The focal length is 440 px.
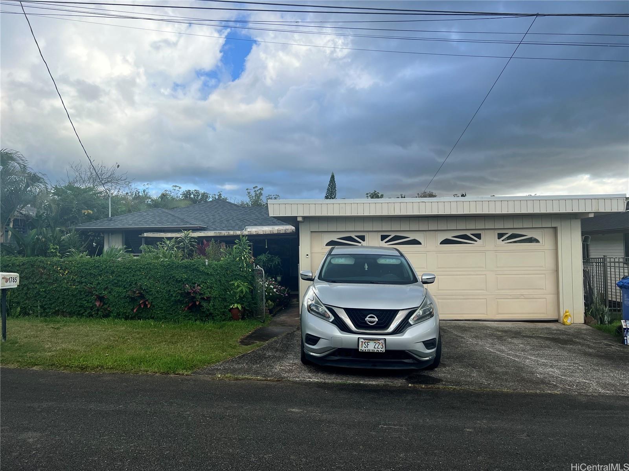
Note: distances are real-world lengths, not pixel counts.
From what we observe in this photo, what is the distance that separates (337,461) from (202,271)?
249 inches

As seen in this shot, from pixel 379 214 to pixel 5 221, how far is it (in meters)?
16.3

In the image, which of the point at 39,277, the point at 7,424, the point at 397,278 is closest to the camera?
the point at 7,424

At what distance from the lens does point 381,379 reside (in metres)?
5.41

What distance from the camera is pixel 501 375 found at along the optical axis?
568 cm

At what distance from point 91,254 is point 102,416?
44.9 ft

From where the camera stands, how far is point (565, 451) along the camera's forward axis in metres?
3.44

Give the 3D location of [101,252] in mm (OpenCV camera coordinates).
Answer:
(-7978, 656, 16344)

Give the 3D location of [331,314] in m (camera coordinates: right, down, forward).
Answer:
(0.22, 0.99, 5.43)

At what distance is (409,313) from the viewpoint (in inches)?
213

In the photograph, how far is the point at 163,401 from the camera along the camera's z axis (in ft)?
14.6

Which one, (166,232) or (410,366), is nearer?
(410,366)

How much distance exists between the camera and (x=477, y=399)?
4.72 m

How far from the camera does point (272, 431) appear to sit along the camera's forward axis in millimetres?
3740

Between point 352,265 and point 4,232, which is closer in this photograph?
point 352,265

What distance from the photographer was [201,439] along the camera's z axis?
11.7 feet

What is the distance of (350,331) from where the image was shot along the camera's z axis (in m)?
5.28

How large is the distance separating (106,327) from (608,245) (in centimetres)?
1801

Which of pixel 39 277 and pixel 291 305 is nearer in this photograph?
pixel 39 277

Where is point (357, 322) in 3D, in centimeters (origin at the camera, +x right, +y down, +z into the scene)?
(53, 106, 534)

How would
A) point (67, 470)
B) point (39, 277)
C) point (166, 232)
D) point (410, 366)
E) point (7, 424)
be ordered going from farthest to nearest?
point (166, 232) → point (39, 277) → point (410, 366) → point (7, 424) → point (67, 470)

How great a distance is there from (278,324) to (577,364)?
5480 mm

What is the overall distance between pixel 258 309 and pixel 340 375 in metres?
4.52
